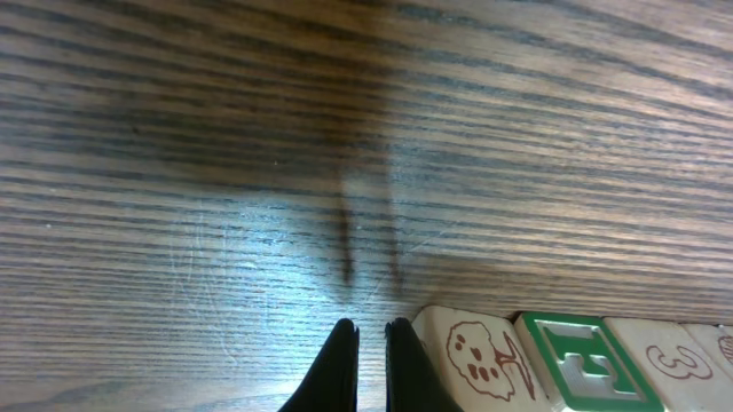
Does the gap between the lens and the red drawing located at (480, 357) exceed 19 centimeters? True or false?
false
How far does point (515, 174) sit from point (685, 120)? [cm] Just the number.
3.6
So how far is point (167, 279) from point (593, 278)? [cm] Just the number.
11.5
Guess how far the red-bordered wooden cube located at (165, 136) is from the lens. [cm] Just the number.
not visible
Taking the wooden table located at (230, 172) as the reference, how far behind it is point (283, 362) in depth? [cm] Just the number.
4.2
